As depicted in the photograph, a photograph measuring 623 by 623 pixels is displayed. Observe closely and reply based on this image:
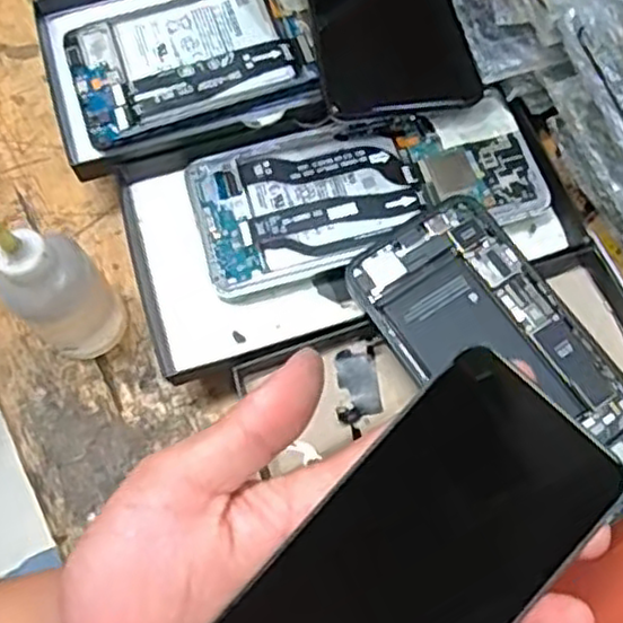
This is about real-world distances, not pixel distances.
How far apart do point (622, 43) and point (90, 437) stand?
28.2 cm

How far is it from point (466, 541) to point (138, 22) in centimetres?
28.6

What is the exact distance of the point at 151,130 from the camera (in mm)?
365

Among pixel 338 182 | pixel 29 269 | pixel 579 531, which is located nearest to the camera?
pixel 579 531

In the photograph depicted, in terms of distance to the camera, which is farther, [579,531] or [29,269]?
[29,269]

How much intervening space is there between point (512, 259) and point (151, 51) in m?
0.200

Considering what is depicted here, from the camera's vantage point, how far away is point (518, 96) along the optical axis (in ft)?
1.194

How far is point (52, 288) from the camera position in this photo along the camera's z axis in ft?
1.017

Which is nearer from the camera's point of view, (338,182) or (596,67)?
(596,67)

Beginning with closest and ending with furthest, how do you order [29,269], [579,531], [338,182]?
1. [579,531]
2. [29,269]
3. [338,182]

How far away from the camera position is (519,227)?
0.356 m

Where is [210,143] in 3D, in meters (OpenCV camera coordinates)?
(-0.048, -0.080, 0.370)

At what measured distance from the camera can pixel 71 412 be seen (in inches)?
14.20

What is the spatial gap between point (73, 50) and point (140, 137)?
0.194 ft

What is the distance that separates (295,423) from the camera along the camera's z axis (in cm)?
25.9

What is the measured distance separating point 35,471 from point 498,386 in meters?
0.212

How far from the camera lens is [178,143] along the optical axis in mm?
368

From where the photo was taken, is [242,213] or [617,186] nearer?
[617,186]

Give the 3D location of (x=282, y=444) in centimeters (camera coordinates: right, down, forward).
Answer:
(-0.9, 4.3, 26.0)

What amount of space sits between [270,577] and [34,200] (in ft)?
0.786

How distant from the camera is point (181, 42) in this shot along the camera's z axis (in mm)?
375

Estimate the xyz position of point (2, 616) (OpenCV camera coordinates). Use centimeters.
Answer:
(-10.6, 10.5, 28.7)

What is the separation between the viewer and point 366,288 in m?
0.330
